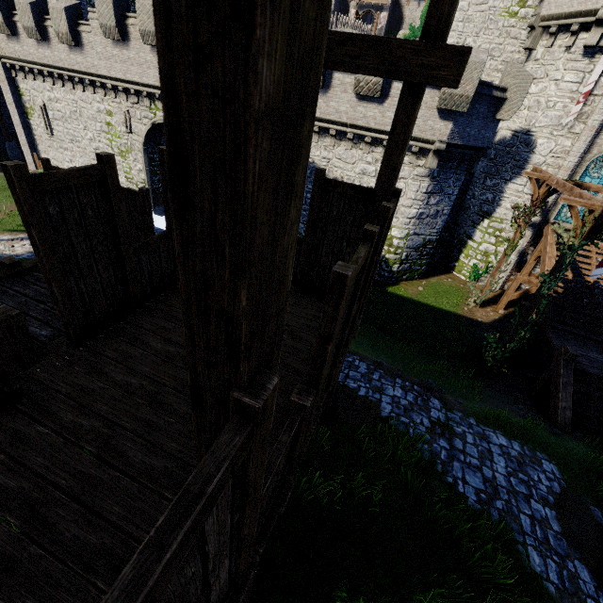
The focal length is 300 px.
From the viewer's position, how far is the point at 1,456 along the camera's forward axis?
277 cm

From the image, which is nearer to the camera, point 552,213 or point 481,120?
point 481,120

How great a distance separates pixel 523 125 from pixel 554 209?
5.20 m

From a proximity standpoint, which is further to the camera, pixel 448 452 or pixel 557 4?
pixel 557 4

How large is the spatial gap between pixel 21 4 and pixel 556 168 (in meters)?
34.2

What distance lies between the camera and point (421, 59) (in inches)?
127

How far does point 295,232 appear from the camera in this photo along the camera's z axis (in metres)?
1.02

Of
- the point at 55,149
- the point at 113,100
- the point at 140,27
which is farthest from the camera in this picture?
the point at 55,149

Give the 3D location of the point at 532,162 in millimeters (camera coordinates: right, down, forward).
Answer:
(13282, -7980, 17312)

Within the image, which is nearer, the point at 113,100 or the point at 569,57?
the point at 569,57

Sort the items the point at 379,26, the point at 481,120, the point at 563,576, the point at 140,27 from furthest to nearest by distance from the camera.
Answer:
the point at 379,26
the point at 140,27
the point at 481,120
the point at 563,576

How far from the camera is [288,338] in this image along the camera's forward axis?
15.4 ft

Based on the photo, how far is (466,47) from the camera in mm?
3059

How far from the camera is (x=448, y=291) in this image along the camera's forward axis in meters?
20.1

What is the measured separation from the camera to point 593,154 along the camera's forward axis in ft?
52.9

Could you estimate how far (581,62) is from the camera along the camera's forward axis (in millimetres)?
14859

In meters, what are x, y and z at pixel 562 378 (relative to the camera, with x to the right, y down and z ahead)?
(9.41, 2.77, 10.89)

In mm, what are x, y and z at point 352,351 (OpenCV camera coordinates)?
(1669, 1638, 9797)

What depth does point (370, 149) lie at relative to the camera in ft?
54.2

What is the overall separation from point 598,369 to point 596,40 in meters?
15.2

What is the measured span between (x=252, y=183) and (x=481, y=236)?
23.5 m

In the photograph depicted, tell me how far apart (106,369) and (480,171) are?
23.7m

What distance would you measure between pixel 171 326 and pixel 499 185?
71.4 feet
